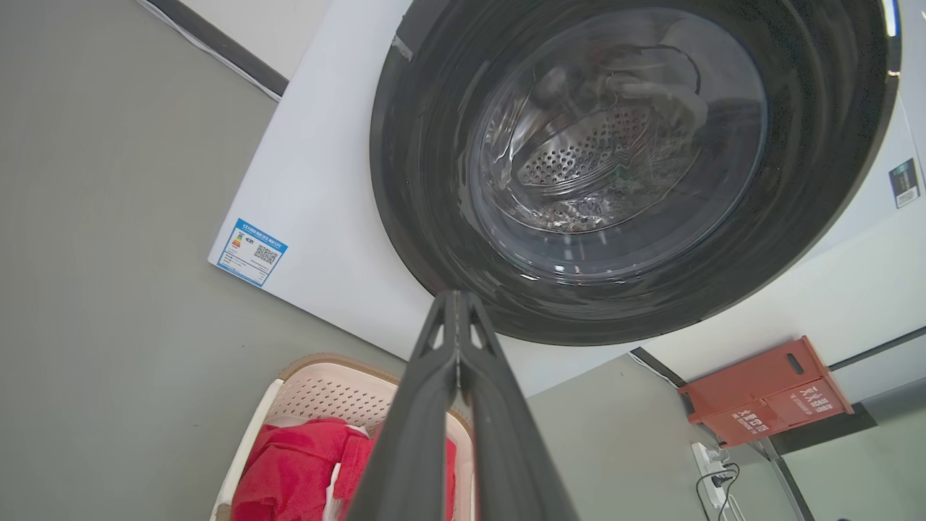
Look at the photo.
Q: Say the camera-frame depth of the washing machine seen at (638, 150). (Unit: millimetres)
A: ~392 millimetres.
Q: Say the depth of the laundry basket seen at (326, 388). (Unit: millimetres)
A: ~438 millimetres.
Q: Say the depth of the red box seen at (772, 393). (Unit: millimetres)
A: ~1134 millimetres.
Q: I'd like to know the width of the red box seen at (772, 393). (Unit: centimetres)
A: ~42.8 centimetres.
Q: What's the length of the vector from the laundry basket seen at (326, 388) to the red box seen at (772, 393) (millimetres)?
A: ~1439 millimetres.
